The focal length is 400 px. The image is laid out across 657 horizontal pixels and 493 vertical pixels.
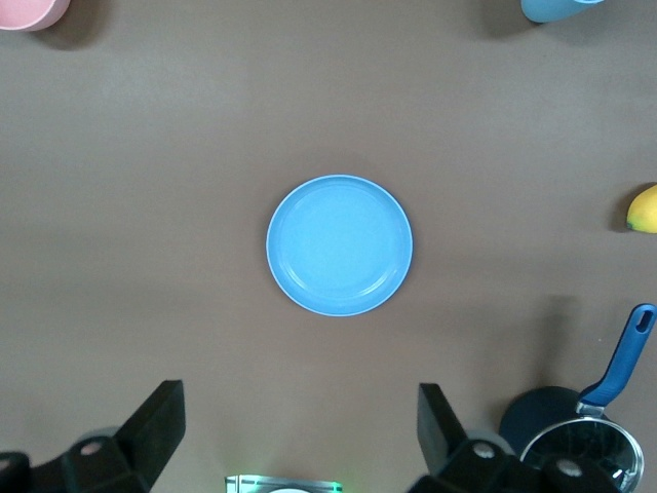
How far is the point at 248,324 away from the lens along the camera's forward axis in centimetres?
60.2

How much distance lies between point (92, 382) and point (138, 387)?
73 mm

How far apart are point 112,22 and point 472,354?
0.680m

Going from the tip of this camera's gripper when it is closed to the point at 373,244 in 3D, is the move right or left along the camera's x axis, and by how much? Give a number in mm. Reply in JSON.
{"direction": "right", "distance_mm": 70}

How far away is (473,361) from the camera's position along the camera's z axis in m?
0.610

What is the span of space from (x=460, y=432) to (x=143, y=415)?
0.097 metres

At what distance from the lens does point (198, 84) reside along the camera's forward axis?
52.0 cm

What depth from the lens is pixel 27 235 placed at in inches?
22.65

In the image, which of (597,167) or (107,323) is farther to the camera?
(107,323)

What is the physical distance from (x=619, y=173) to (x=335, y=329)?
45.2 centimetres

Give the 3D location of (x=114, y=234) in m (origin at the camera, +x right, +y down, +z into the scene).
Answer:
(-0.314, -0.019, 0.572)

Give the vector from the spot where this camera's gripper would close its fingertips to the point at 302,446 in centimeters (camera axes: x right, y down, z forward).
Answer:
(-3.7, 26.9, 49.2)

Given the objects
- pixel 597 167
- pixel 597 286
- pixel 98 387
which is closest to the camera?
pixel 597 167

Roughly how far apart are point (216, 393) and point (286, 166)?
1.236 feet

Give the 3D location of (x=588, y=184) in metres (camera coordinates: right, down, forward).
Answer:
(0.353, -0.087, 0.540)

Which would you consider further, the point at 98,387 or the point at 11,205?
the point at 98,387

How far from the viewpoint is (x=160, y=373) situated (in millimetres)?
626

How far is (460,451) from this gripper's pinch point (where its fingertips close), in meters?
0.074

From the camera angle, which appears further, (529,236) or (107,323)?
(107,323)

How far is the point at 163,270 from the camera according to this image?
1.915 feet

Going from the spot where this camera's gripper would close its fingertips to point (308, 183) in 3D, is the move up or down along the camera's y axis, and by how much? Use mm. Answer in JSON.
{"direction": "up", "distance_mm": 146}

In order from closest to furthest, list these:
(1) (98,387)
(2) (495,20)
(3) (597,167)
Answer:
(2) (495,20) → (3) (597,167) → (1) (98,387)

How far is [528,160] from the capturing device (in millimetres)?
534

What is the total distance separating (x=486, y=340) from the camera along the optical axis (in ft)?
1.969

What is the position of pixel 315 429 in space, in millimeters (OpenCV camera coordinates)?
(-25, 297, 647)

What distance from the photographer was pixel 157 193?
1.825 feet

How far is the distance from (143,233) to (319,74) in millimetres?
333
